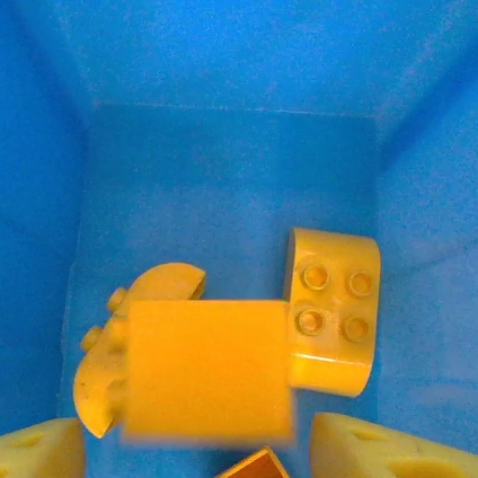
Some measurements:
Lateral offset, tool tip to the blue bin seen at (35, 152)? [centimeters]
5.0 centimeters to the left.
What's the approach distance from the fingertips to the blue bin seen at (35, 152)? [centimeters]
7.2 centimeters.
